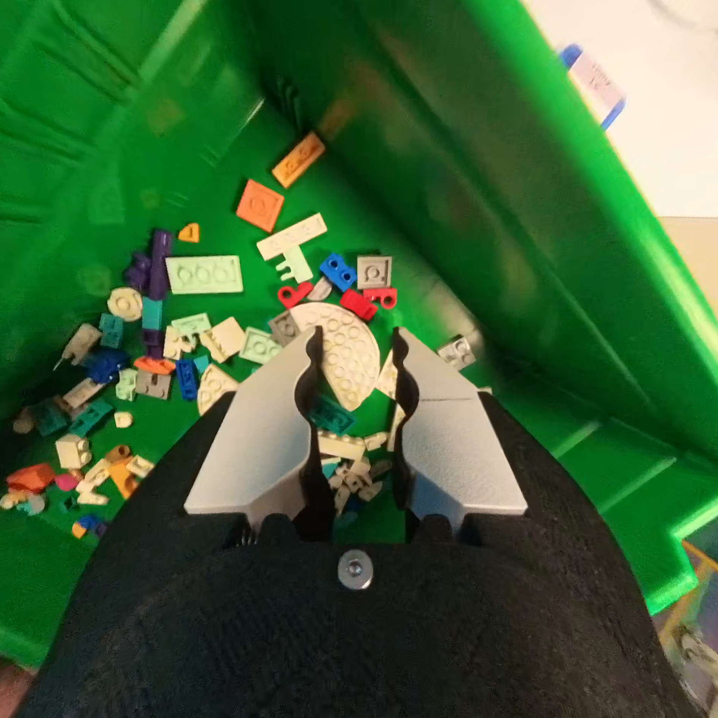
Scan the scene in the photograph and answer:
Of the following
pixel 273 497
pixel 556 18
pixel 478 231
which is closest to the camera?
pixel 273 497

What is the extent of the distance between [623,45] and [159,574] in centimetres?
23.5

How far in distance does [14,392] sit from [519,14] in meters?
0.22

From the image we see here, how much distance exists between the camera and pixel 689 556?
0.458 ft

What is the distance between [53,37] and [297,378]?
0.09m

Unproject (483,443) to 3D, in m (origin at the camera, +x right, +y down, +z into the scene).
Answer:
(0.031, 0.021, 0.077)

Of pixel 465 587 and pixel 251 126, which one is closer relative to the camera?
pixel 465 587

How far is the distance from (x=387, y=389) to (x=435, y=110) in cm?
12.3

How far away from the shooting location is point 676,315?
2.47 inches

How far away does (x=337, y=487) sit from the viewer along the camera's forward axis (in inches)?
7.31

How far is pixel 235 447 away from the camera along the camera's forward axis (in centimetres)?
7.7

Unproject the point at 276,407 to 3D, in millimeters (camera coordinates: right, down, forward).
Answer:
(-24, 14, 89)

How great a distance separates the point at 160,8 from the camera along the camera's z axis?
72 millimetres

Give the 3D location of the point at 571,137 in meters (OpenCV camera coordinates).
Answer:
(0.035, -0.037, 0.051)

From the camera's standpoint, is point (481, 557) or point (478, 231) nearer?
point (481, 557)

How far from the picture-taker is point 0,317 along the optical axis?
0.11 metres

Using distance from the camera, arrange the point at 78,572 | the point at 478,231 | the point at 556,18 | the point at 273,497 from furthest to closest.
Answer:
1. the point at 78,572
2. the point at 556,18
3. the point at 478,231
4. the point at 273,497

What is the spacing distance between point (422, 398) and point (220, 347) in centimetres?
10.7

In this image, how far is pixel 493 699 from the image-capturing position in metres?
0.04

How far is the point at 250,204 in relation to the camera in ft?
0.44

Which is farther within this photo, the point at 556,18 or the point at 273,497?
the point at 556,18

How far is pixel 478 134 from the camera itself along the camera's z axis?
0.208 ft
